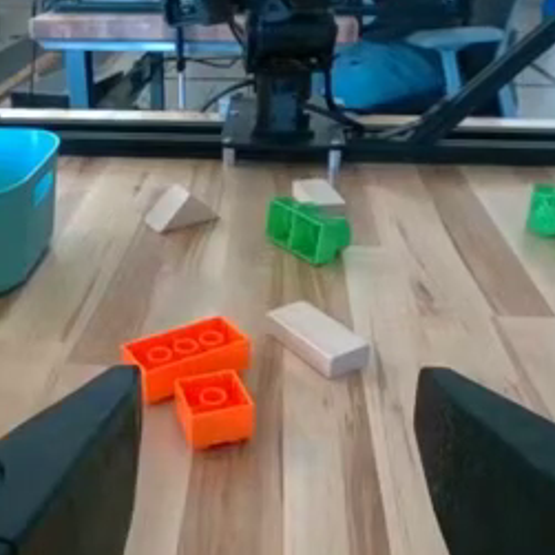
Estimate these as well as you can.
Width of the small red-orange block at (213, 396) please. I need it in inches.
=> about 1.4 inches
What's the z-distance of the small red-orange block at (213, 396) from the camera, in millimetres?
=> about 360 millimetres
